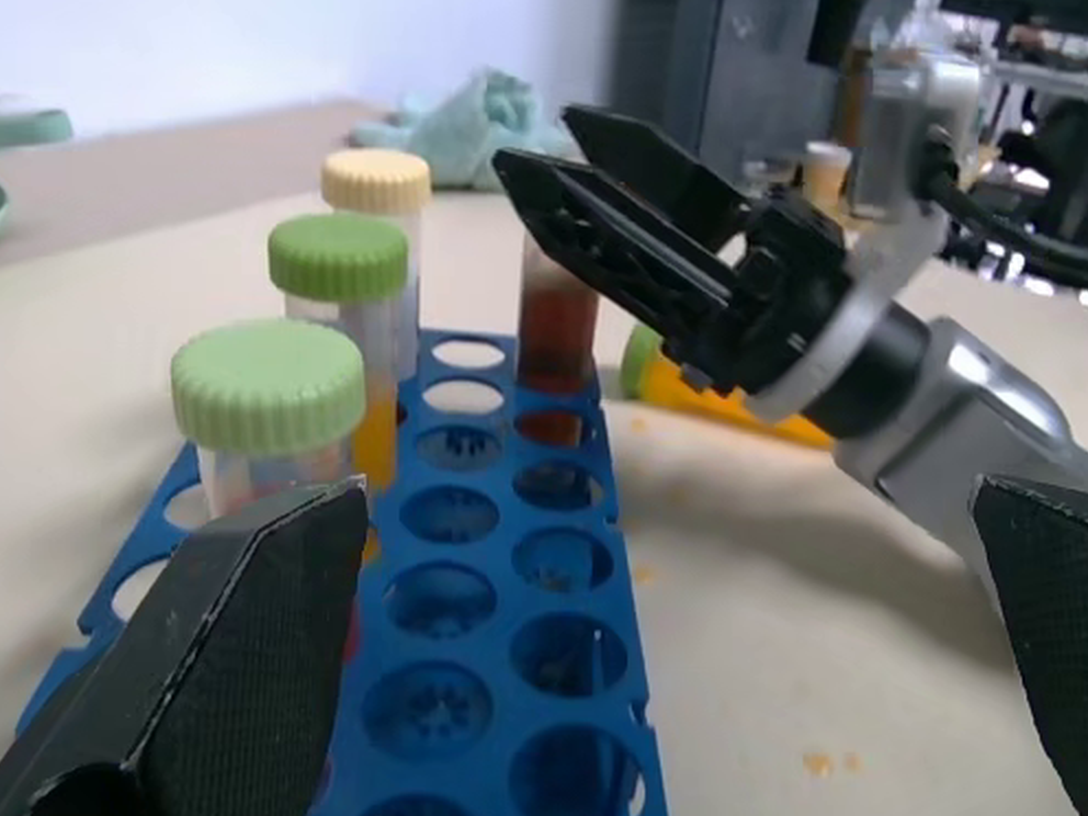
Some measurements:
Quick one: is the green cap at pixel (264, 389) under 2.4 inches wide? Answer in JSON.
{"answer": true}

